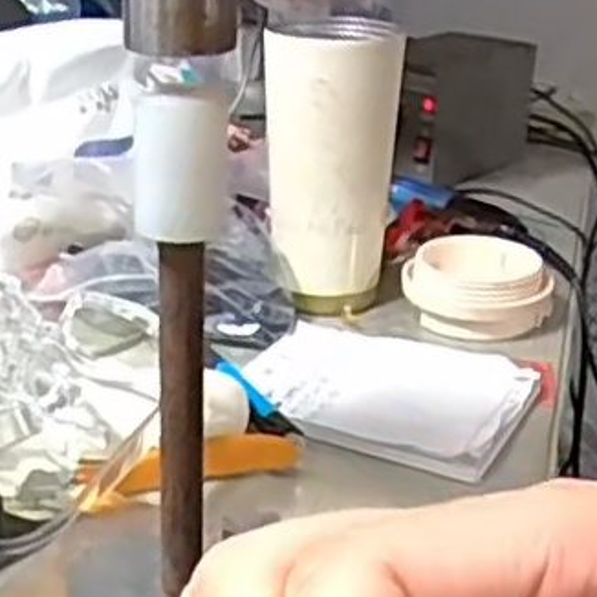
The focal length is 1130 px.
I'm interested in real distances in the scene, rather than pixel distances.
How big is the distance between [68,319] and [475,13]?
0.914 meters

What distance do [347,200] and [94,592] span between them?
0.344 meters

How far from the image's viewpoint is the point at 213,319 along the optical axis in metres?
0.636

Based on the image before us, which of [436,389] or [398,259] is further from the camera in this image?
[398,259]

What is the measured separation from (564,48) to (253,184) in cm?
72.3

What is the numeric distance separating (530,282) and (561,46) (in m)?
0.782

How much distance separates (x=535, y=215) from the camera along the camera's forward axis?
0.838 metres

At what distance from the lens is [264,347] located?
639 millimetres

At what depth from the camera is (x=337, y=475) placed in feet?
1.724

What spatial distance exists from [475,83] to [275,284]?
0.433 m

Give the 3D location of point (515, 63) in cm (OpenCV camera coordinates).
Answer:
(19.2, -20.8, 101.0)

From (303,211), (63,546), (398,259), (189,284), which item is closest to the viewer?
(189,284)

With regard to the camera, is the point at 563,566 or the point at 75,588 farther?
the point at 75,588

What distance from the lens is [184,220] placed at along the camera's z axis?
1.029 feet

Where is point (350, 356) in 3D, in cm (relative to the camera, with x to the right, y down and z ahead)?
(2.8, 3.2, 62.1)

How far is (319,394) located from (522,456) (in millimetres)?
104

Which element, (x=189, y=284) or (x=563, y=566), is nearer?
(x=563, y=566)

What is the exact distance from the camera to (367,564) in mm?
149

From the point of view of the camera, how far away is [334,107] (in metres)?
0.631

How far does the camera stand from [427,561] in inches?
6.00

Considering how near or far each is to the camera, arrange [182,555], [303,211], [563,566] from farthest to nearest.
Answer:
[303,211]
[182,555]
[563,566]

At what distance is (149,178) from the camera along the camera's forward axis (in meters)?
0.310

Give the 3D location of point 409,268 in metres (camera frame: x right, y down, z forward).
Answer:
(0.067, -0.018, 0.686)
